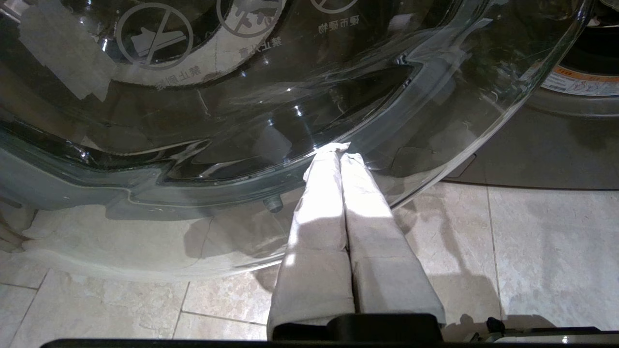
**Please tell me the depth of point (588,116) as seen from the camera. Answer in a sentence.**
Point (588,116) is at a depth of 52.3 cm.

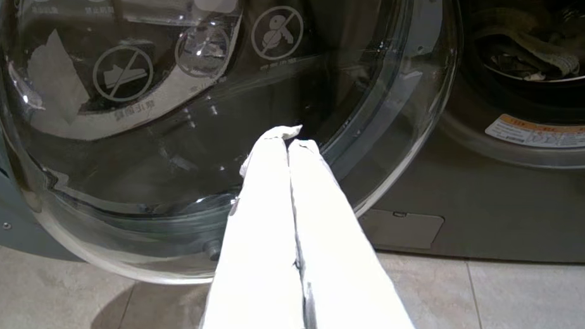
**Please tell me the depth of point (107,285) as seen from the camera. Answer in a sentence.**
Point (107,285) is at a depth of 80.1 cm.

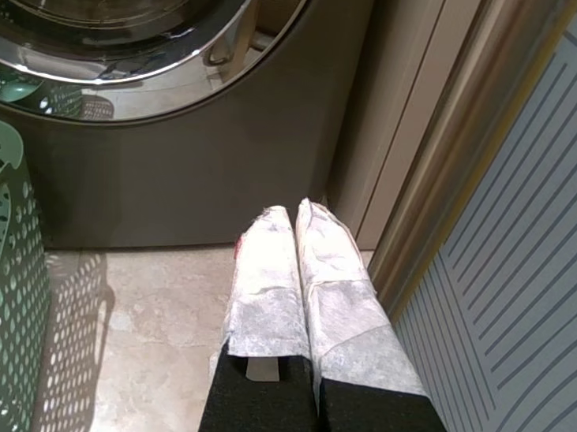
**Please tell me the depth of point (385,85) as seen from the camera. Answer in a sentence.**
Point (385,85) is at a depth of 71.8 cm.

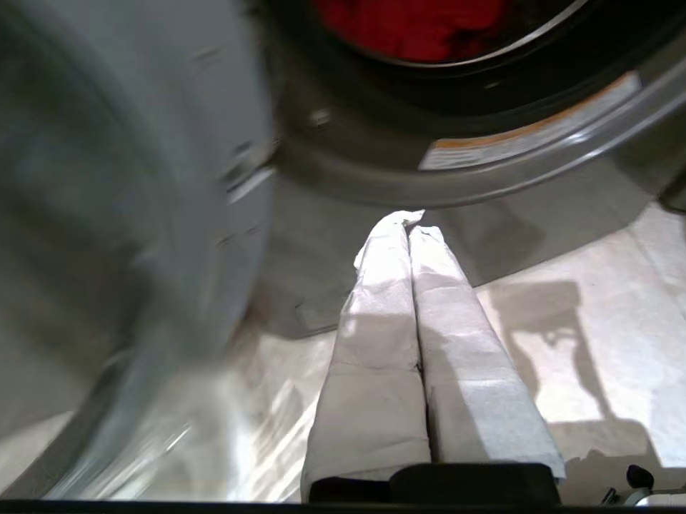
**Please tell me the depth of point (231,87) as seen from the camera. Answer in a sentence.**
Point (231,87) is at a depth of 25.0 cm.

